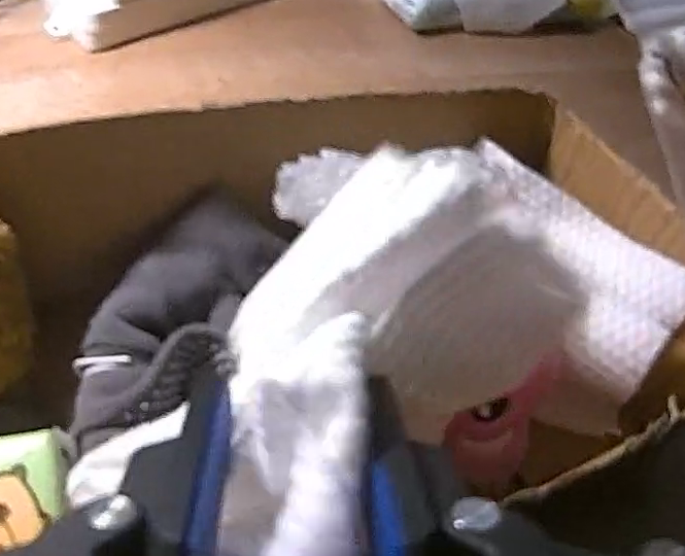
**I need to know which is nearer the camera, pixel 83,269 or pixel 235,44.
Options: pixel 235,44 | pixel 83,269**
pixel 83,269

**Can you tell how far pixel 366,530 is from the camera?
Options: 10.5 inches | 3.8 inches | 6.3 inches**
3.8 inches

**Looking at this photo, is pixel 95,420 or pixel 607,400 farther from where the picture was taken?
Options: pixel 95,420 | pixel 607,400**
pixel 607,400

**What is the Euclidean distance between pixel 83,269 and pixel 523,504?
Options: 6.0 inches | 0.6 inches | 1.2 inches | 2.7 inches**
6.0 inches

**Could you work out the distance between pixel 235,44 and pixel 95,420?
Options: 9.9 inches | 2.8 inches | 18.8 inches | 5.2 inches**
9.9 inches

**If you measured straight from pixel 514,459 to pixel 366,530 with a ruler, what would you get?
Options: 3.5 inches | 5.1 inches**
3.5 inches

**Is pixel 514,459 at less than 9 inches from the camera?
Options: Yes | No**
Yes

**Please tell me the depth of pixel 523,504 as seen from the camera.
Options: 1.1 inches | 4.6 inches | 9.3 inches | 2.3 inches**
4.6 inches

